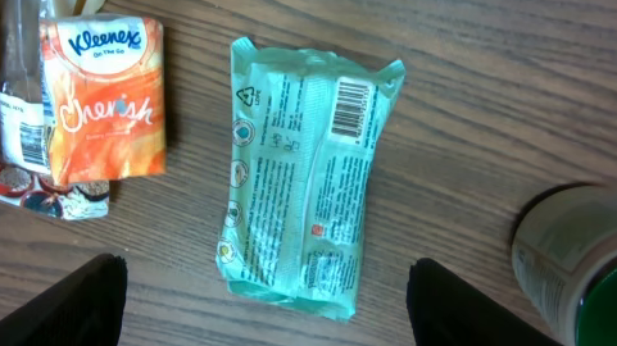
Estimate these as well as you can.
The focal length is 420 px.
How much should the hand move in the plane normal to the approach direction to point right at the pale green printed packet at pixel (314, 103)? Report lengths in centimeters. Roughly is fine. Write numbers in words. two centimetres to the right, zero centimetres up
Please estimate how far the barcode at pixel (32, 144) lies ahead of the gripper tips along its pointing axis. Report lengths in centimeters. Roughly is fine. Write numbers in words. eleven centimetres
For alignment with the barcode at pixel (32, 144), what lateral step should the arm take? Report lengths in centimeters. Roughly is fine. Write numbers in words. twelve centimetres to the left
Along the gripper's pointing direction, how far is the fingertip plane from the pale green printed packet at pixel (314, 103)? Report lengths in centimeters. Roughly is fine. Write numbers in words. ten centimetres
